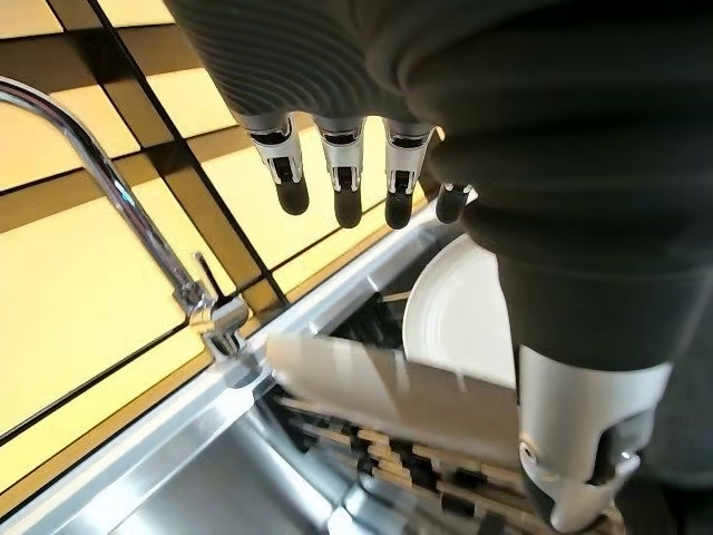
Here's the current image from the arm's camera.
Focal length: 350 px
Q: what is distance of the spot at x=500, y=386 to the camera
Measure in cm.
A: 15.5 cm
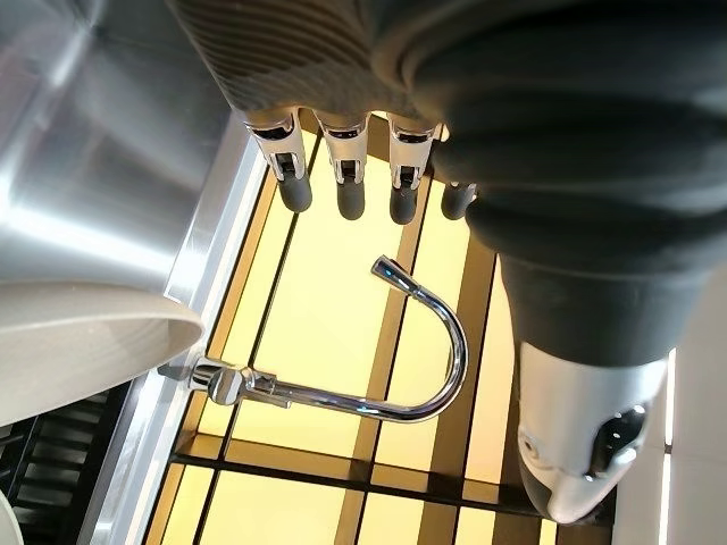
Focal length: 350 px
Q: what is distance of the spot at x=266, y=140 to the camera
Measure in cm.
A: 13.3 cm
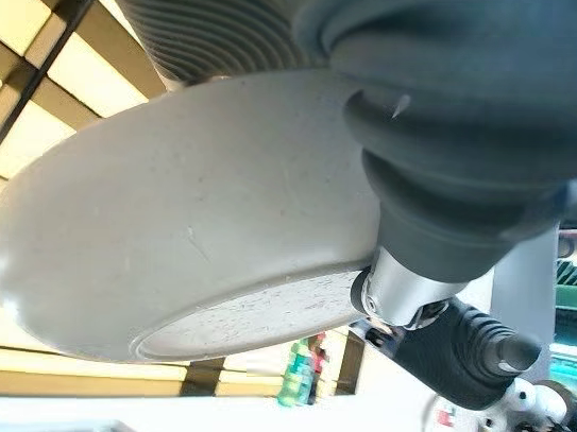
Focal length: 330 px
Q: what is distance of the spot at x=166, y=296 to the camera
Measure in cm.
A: 8.7 cm
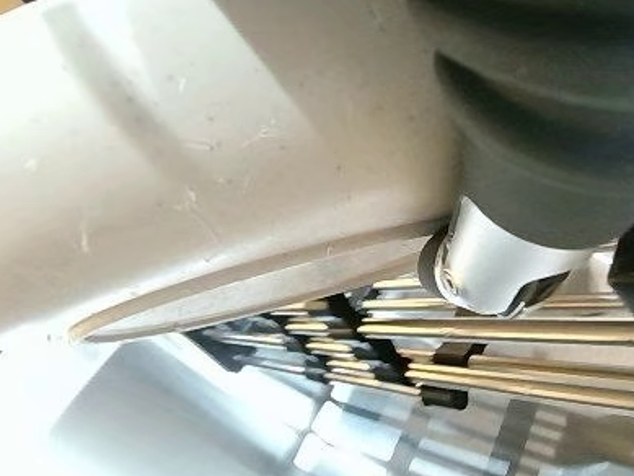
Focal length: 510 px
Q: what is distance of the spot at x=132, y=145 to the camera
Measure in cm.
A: 8.9 cm
